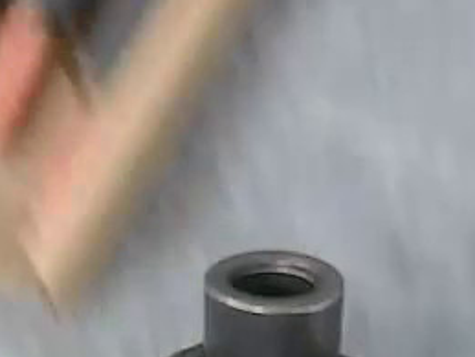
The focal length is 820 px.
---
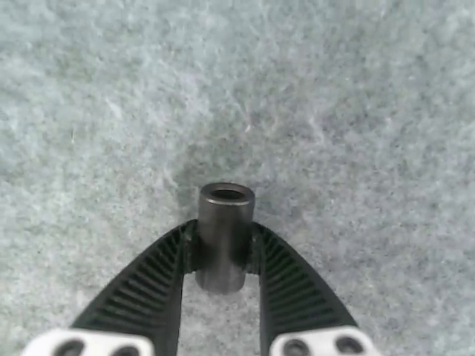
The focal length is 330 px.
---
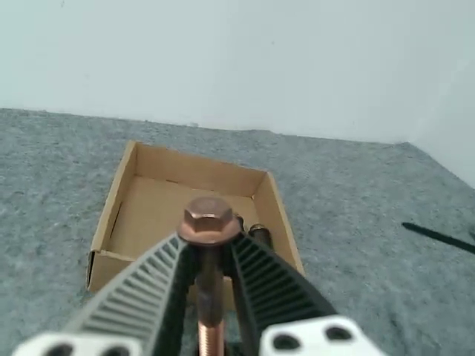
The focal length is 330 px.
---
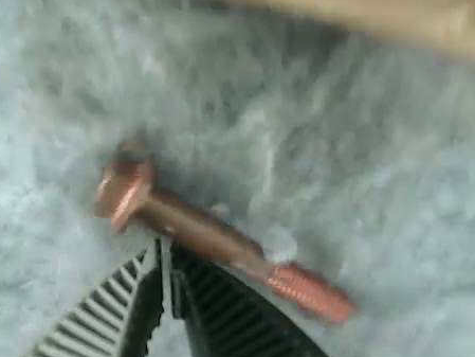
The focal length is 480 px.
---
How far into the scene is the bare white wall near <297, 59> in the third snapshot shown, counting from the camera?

20.7 inches.

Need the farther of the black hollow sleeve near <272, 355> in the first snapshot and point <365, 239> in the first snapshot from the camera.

Point <365, 239> in the first snapshot.

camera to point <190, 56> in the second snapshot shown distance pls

4.5 inches.

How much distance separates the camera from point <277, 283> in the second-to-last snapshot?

3.6 inches.

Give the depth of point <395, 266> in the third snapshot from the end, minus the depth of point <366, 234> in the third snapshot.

-10.6 inches.

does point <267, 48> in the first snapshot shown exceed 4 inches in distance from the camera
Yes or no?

Yes.

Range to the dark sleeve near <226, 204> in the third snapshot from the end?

4.1 inches.

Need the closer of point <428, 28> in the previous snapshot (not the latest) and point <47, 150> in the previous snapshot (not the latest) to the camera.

Point <47, 150> in the previous snapshot (not the latest).

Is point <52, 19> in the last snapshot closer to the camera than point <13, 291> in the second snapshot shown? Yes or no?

Yes.

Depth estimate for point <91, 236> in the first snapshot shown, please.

6.5 inches.

